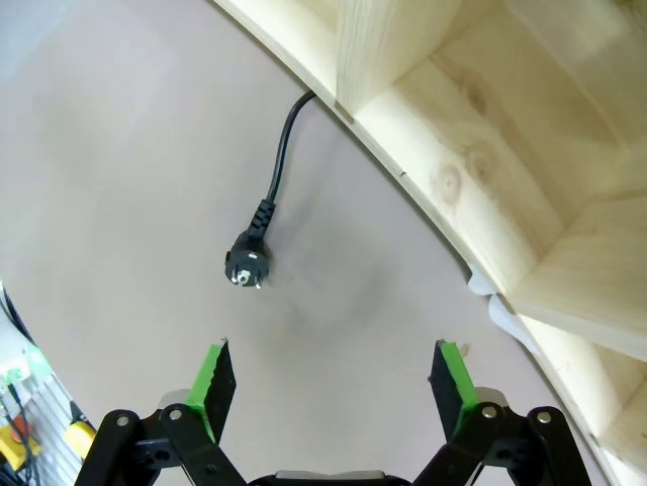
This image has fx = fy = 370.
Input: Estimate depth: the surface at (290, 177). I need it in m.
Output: 0.309 m
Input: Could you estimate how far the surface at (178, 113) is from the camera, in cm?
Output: 31.0 cm
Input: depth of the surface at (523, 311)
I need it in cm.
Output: 22.9 cm
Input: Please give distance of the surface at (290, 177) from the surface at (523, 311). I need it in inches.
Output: 8.4 in
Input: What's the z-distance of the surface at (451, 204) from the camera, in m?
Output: 0.239 m
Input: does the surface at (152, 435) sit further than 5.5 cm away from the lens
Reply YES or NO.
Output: YES
